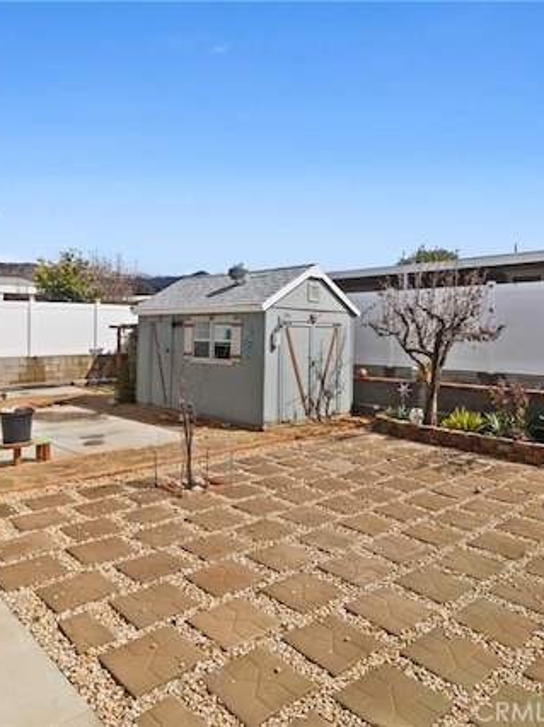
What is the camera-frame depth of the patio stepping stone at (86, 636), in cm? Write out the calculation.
Edges: (58, 624), (114, 640)
Real span across the line of sight ≈ 34.4 cm
Apparent span = √((114 - 58)² + (640 - 624)²) = 58 px
Focal length ≈ 510 px
Distance = focal length · real span / apparent span = 510 · 34.4 / 58 = 302.5 cm
